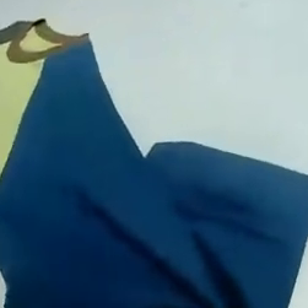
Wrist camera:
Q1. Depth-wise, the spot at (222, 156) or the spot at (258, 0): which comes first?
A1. The spot at (222, 156).

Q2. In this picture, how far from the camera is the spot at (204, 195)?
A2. 13.8 cm.

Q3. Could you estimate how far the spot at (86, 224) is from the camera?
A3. 13.8 cm.

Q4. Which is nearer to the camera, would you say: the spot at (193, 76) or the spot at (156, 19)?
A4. The spot at (193, 76).

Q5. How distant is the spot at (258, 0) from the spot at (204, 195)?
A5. 33.3 cm.

